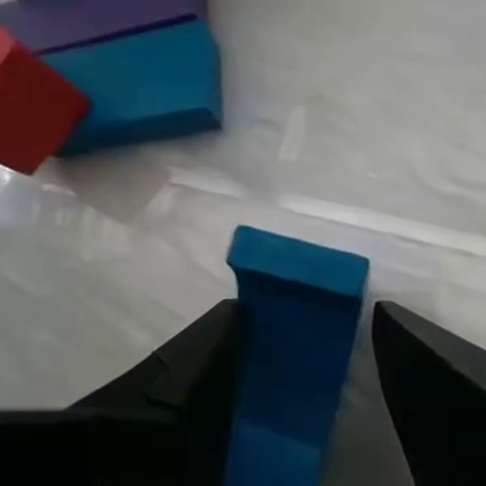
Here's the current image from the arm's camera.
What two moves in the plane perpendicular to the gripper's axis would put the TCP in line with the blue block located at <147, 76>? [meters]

Left: 0.047 m, then up: 0.056 m.

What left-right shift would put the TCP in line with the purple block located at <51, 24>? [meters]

Left: 0.082 m.

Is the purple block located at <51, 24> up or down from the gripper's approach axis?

Up.

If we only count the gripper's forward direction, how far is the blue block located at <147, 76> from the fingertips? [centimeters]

4.4 cm.

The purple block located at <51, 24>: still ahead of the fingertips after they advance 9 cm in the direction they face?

No.

